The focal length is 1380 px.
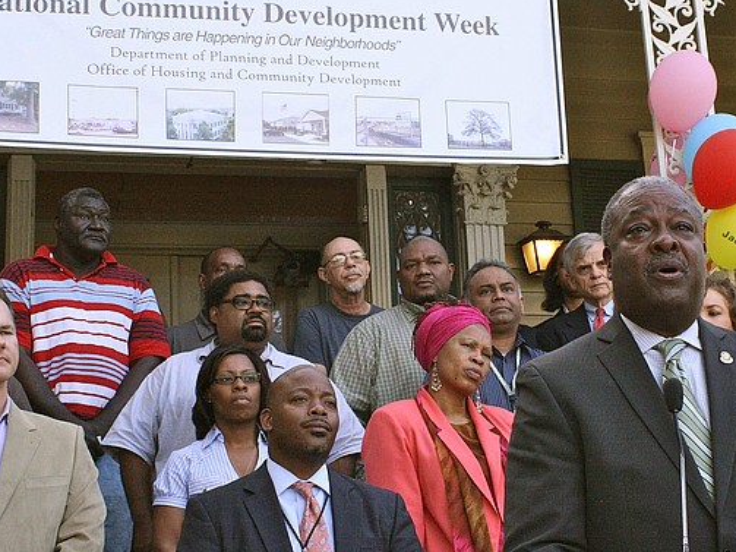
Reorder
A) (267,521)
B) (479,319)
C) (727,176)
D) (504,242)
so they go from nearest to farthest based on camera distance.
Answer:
(267,521), (479,319), (727,176), (504,242)

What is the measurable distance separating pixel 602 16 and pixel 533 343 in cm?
377

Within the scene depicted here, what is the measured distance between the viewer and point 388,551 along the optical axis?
4505mm

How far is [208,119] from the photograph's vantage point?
660 cm

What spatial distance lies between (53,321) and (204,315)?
66 centimetres

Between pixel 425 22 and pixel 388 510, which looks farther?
pixel 425 22

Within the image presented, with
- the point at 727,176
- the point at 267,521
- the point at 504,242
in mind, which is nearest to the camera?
the point at 267,521

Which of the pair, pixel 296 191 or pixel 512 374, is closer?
pixel 512 374

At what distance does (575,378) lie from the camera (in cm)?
272

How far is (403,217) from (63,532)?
4.80m

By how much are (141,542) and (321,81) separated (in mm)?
2421

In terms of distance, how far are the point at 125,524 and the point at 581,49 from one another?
581 centimetres

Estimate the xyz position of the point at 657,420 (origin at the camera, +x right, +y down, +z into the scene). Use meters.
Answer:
(0.55, 0.28, 2.62)

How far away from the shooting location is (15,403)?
17.3ft

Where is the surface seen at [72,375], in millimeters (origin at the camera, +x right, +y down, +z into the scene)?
(-1259, 424, 5982)

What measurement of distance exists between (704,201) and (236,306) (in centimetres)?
234

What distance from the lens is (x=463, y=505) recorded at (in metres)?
4.89

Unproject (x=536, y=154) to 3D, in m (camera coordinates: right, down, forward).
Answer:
(0.83, -0.60, 6.80)

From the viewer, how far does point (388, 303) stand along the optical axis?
885 cm

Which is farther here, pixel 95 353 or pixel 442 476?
pixel 95 353

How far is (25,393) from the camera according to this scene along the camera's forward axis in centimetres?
567

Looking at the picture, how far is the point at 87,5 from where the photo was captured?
6673 mm

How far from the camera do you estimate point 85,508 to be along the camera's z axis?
479 cm
